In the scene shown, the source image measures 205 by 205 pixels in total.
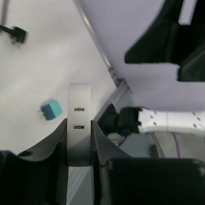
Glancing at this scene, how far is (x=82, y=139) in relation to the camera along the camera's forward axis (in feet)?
0.32

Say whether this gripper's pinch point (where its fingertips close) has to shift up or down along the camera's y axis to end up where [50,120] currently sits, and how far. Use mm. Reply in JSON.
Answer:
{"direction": "down", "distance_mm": 29}

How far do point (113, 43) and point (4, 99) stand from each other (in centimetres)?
52.5

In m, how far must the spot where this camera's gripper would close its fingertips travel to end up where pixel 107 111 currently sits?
0.50

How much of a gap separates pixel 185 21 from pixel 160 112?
0.33 meters

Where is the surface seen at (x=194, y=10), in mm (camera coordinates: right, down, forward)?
(110, -111, 210)

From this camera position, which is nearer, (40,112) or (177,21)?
(177,21)

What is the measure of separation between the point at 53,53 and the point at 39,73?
0.09m

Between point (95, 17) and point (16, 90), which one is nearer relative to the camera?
point (16, 90)

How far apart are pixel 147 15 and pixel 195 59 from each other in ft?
1.86

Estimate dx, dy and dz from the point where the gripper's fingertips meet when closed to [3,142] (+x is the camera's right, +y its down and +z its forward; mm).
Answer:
(-194, 67, 194)

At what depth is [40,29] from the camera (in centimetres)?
47.3

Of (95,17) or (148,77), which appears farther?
(148,77)

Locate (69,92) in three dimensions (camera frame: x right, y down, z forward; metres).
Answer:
(-0.024, -0.007, 0.119)

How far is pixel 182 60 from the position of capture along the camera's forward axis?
0.715ft

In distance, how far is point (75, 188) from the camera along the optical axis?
61mm

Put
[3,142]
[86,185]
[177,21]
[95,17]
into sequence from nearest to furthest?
1. [86,185]
2. [177,21]
3. [3,142]
4. [95,17]

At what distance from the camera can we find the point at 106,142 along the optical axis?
9.4 cm

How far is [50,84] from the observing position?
0.47 meters

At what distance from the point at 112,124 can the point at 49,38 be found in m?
0.34

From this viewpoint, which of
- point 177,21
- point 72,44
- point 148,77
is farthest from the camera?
point 148,77

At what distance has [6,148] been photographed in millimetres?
344

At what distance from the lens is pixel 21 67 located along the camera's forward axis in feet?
1.33

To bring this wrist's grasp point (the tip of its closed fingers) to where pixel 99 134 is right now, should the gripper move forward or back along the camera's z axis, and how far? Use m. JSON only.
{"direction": "back", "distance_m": 0.042}

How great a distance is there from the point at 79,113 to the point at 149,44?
135mm

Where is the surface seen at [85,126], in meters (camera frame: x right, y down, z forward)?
(-0.011, 0.016, 0.112)

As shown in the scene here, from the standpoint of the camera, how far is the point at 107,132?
0.60 m
